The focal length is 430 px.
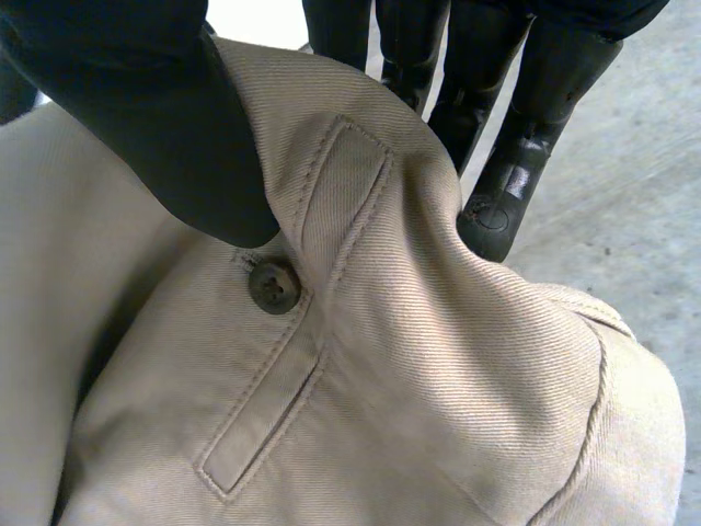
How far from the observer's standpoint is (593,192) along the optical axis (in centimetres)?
59.5

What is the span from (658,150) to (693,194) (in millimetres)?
73

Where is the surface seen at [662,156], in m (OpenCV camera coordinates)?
(0.419, -0.137, 0.567)

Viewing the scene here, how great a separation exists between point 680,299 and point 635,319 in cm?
5.4

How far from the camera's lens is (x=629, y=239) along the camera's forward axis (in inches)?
22.13

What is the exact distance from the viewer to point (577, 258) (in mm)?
585

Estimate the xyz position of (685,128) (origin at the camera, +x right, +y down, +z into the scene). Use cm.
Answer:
(44.6, -17.2, 56.3)

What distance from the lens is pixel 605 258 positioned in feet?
1.87

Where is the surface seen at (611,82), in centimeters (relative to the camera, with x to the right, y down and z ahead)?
(38.2, -25.5, 61.6)

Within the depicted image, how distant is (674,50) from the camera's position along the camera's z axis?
23.26 inches

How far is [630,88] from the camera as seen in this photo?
604 mm

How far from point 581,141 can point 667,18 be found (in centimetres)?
20.8

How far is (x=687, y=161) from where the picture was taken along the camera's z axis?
55.3 centimetres

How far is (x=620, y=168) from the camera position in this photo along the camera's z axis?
1.924 feet

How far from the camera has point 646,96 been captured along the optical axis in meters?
0.59
